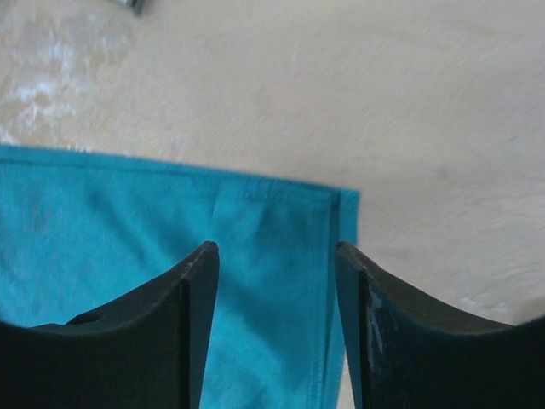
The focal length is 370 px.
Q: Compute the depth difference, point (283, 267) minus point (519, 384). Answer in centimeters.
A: 15.5cm
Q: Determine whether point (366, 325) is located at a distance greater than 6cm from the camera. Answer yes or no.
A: Yes
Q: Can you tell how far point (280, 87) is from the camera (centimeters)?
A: 18.6cm
